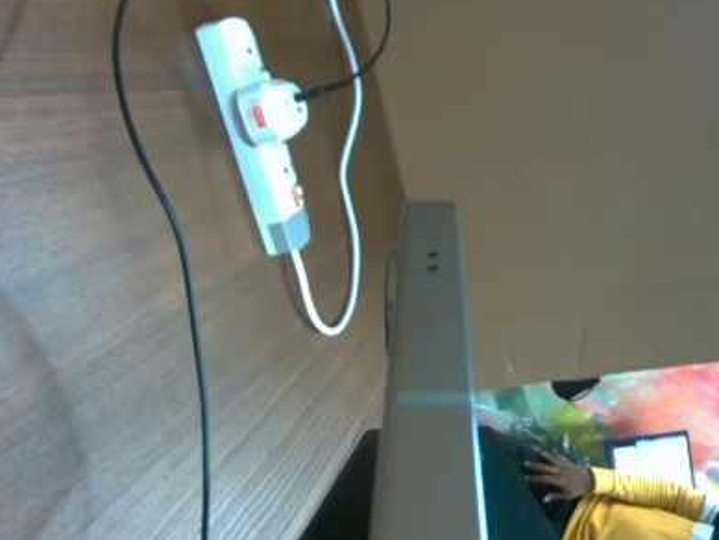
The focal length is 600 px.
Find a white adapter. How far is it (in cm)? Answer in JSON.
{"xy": [265, 115], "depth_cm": 48.4}
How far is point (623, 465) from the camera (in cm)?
243.6
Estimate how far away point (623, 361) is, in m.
0.94
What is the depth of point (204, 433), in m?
0.42
